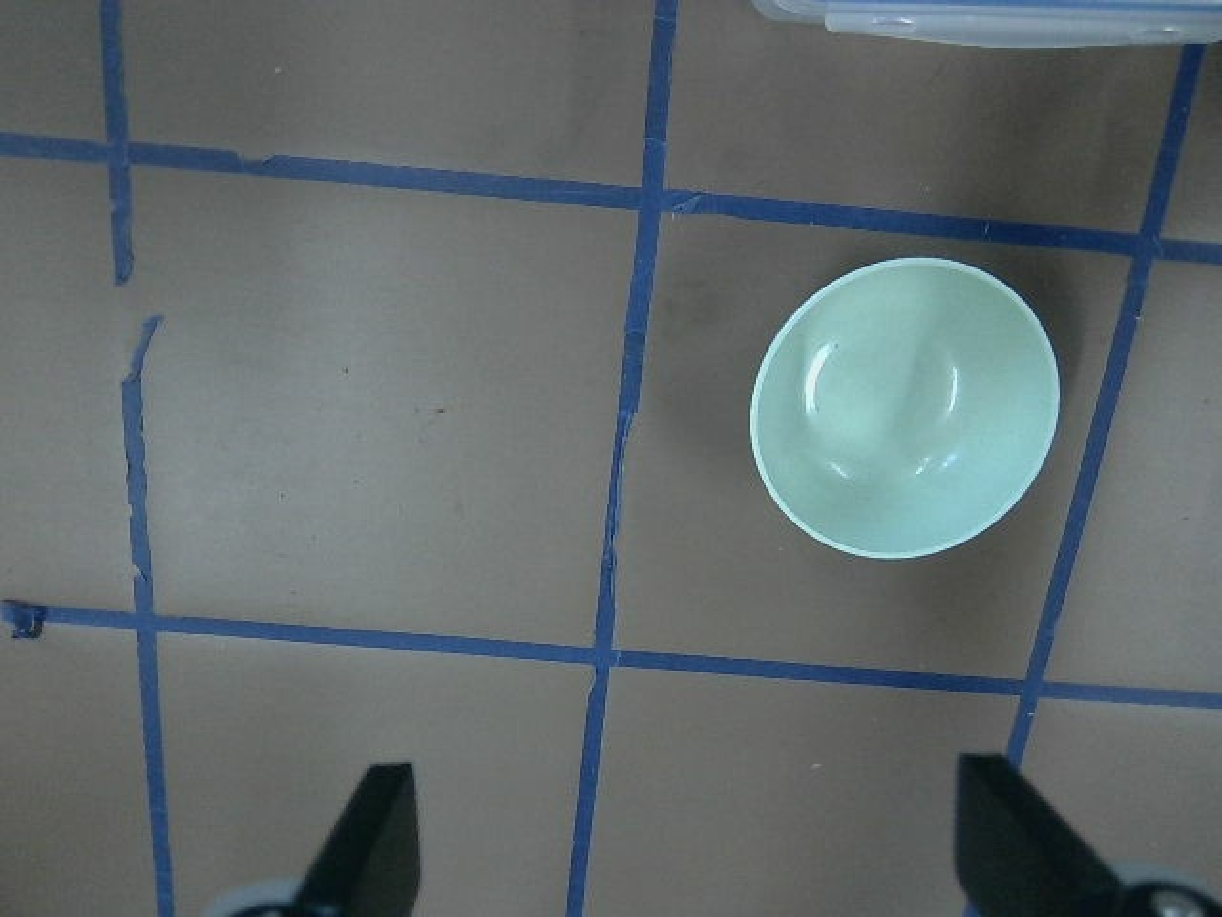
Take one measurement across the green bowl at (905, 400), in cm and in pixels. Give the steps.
Real size ≈ 13.4 cm
Edges: (751, 407), (1056, 407)
Apparent size = 1056 - 751 = 305 px
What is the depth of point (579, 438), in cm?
44.9
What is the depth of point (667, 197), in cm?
41.5
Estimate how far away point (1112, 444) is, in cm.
45.2
